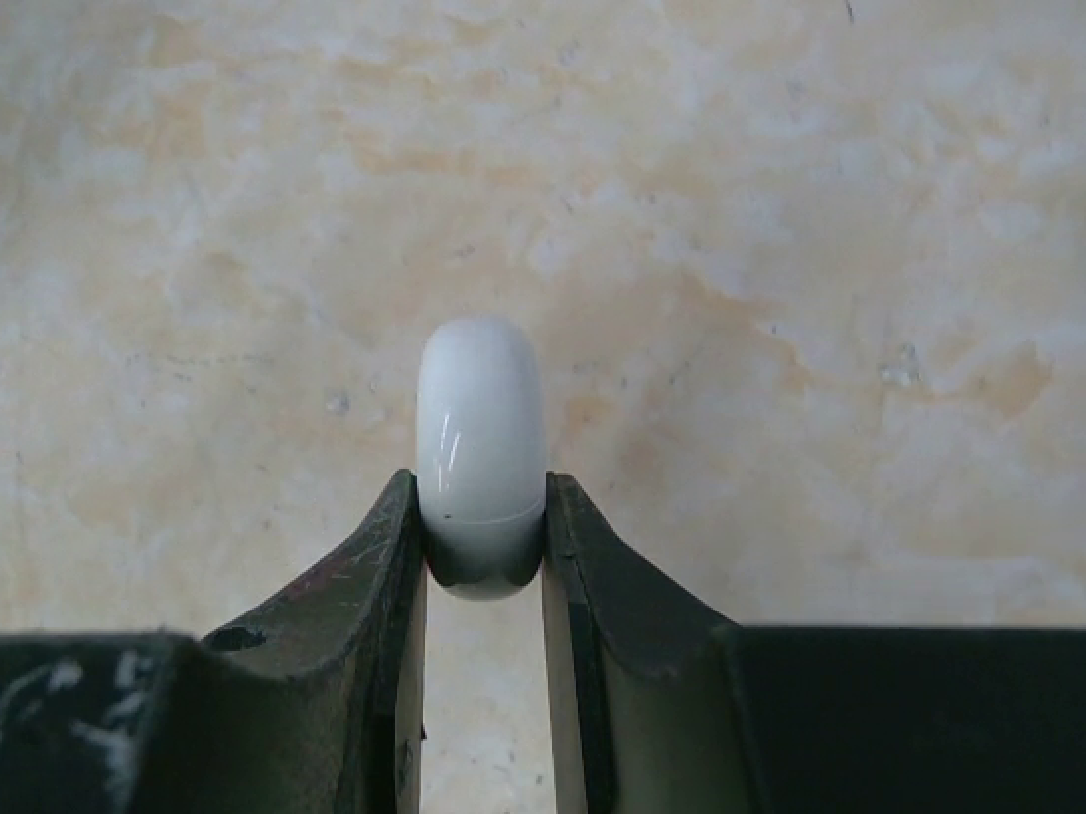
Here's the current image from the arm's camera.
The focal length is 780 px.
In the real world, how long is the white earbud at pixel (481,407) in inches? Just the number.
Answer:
1.8
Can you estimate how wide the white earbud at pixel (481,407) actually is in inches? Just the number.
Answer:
0.8
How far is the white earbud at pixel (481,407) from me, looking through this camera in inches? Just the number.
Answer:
4.7
